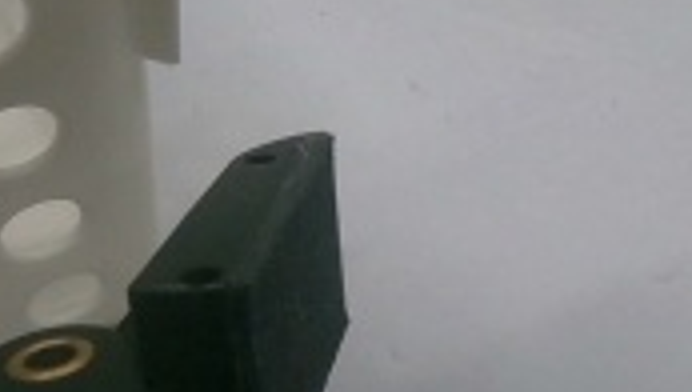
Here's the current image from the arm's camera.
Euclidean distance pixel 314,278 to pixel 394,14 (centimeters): 10
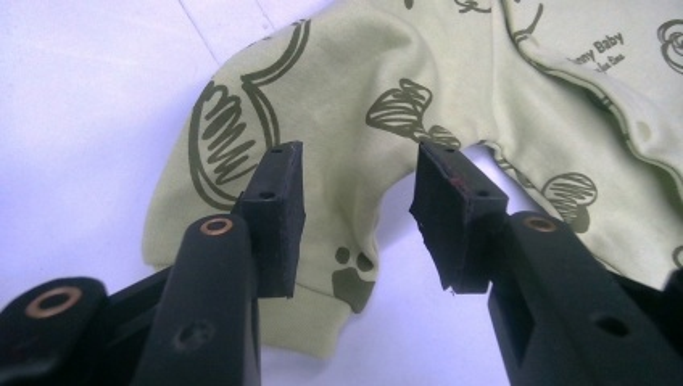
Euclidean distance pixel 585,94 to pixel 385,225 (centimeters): 13
